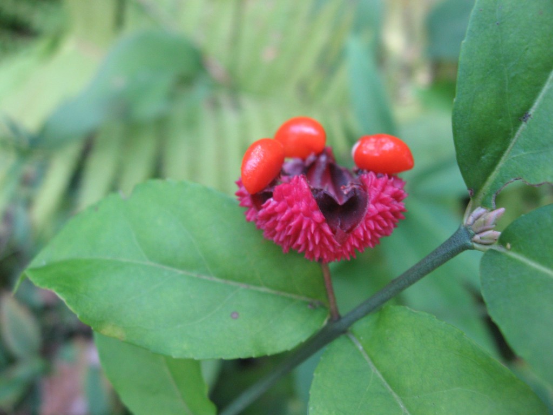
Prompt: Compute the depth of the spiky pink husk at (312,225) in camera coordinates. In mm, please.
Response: 61 mm

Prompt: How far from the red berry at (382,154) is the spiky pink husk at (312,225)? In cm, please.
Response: 1.1 cm

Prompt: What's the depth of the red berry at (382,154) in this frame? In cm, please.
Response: 6.4 cm

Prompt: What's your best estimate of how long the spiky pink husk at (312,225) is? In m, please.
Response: 0.017 m

